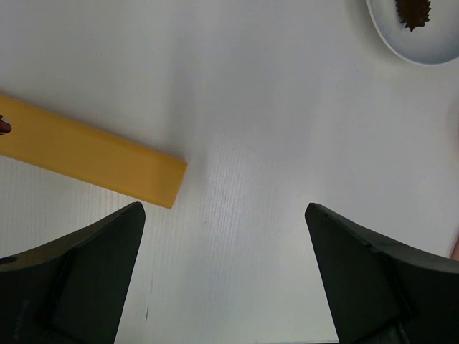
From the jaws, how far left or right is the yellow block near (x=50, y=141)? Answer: Left by 0.164 m.
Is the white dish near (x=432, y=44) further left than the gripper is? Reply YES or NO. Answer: NO.
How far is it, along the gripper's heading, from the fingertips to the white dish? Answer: 0.257 m.
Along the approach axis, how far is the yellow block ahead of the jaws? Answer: 0.104 m.
